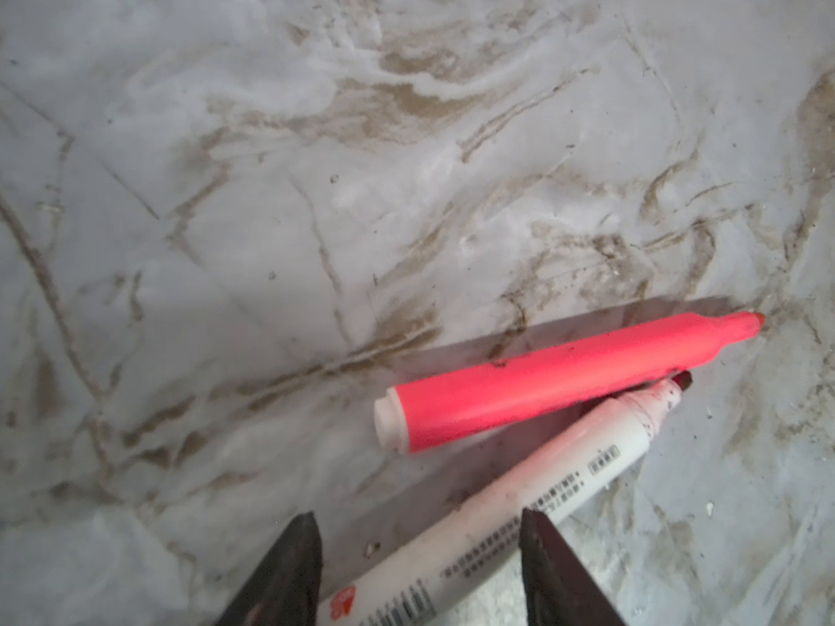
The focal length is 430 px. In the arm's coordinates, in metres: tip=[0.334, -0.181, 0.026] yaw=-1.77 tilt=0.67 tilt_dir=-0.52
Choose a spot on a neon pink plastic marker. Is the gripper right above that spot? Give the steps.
Neon pink plastic marker: pixel (441, 408)
Spot straight below the gripper: (419, 546)
Error right in the picture ≈ 0.006 m
Error up in the picture ≈ 0.027 m
Picture right, in the arm's axes = (cos(yaw), sin(yaw)) = (cos(-1.77), sin(-1.77)) = (-0.198, -0.980)
Picture up, in the arm's axes = (-sin(yaw), cos(yaw)) = (0.980, -0.198)
Move = error right × picture right + error up × picture up = 0.006 × (-0.198, -0.980) + 0.027 × (0.980, -0.198) = (0.025, -0.011) m
Goal = tip + move = (0.334, -0.181) + (0.025, -0.011) = (0.359, -0.192) m
Length of the move = √(0.025² + (-0.011)²) = 0.027 m
Lined up (within 0.02 m)? 0.027 ≥ 0.02, so no
